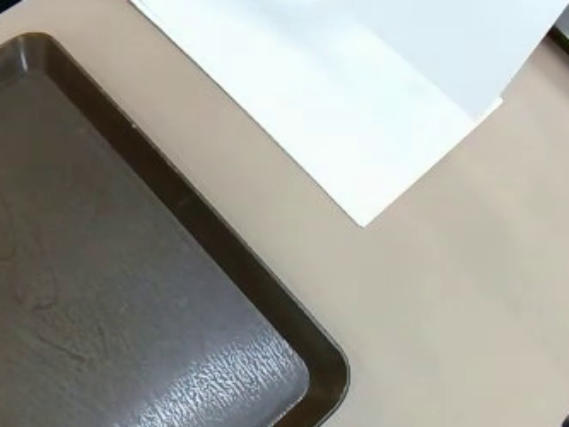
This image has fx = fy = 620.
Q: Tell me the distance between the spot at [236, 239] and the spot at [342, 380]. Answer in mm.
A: Just about 123 millimetres.
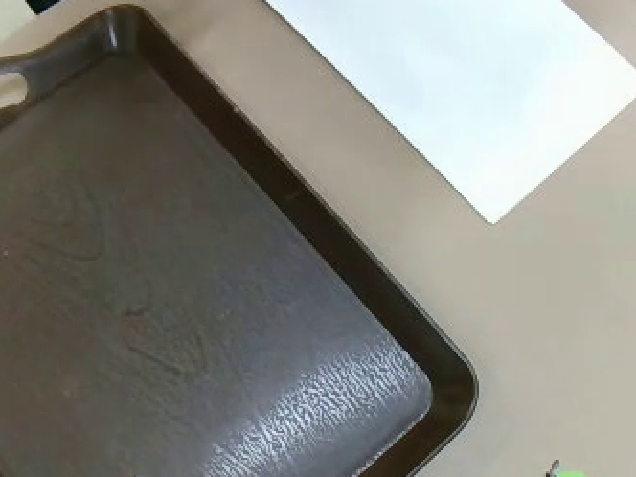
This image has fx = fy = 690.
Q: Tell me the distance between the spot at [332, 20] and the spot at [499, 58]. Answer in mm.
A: Just about 136 millimetres.
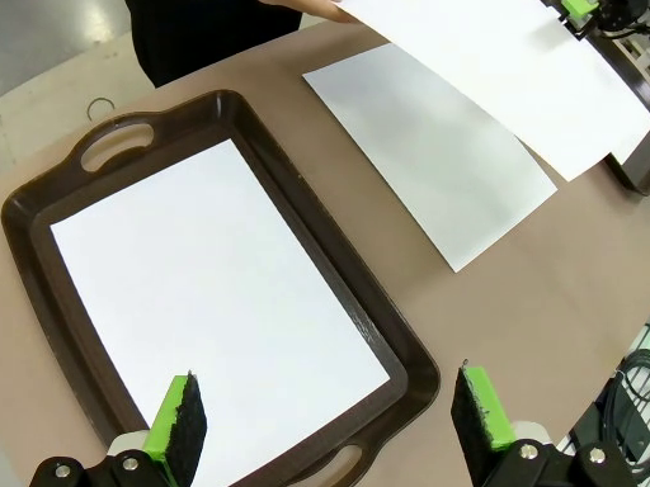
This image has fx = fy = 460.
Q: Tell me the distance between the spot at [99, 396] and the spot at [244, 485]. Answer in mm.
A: Just about 151 millimetres.
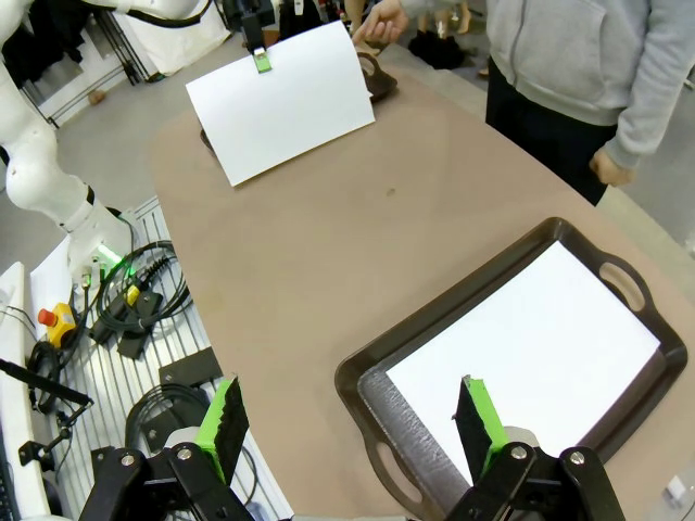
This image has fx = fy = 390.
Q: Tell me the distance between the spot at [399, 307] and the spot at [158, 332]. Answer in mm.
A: Just about 519 millimetres.
